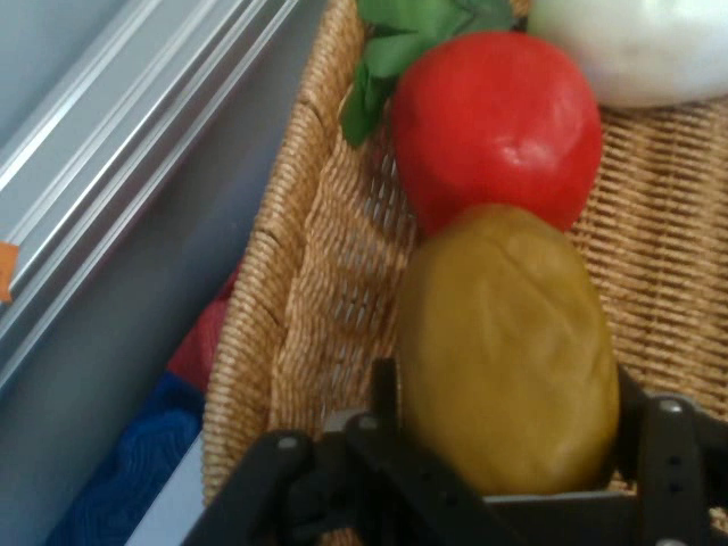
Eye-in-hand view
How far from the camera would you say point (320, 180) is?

0.241 meters

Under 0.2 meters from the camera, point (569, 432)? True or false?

true

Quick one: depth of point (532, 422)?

0.132 meters

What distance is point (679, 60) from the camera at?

0.246 meters

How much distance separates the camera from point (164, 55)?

0.351 meters

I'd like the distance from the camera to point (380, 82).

0.251 meters

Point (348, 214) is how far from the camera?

0.250 meters

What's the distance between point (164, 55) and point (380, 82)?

0.153 meters

